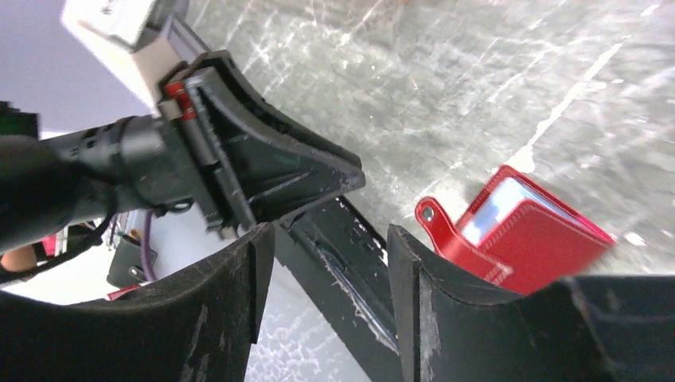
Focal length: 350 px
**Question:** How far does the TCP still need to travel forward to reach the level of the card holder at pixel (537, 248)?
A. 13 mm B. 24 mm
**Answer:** B.

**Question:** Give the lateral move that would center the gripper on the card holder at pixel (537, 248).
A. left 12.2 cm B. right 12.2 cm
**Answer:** B.

